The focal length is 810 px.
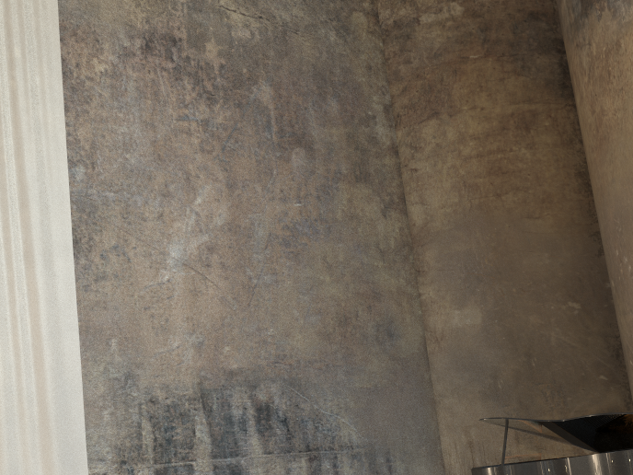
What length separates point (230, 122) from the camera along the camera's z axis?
819cm

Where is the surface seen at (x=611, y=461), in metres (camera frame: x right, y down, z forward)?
(1.87, 1.41, 4.98)

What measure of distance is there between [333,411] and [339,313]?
102 centimetres

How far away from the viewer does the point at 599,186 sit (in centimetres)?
786

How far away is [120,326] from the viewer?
678cm

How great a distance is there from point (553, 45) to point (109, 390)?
637 centimetres

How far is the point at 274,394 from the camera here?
7442mm

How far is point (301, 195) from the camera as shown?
8.43 metres

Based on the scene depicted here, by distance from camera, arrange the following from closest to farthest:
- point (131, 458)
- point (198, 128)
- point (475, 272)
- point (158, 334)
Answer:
point (131, 458)
point (158, 334)
point (198, 128)
point (475, 272)

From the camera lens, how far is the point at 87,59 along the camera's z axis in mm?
7475

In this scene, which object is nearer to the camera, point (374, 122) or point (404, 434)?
point (404, 434)

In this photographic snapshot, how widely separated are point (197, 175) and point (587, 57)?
3.81m

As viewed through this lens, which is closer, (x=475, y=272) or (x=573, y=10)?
(x=573, y=10)

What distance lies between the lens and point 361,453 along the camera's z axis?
780cm

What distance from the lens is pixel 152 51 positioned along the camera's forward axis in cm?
792

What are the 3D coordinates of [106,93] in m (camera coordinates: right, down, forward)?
(-1.88, -1.27, 7.47)

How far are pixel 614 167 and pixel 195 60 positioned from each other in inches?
161

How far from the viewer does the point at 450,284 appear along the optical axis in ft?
29.0

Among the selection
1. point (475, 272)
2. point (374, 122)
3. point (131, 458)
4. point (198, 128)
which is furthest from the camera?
point (374, 122)

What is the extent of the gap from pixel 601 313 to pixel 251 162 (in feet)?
13.2

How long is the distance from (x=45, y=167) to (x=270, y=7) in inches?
135

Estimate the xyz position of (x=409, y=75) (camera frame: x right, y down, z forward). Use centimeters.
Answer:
(108, -184, 967)
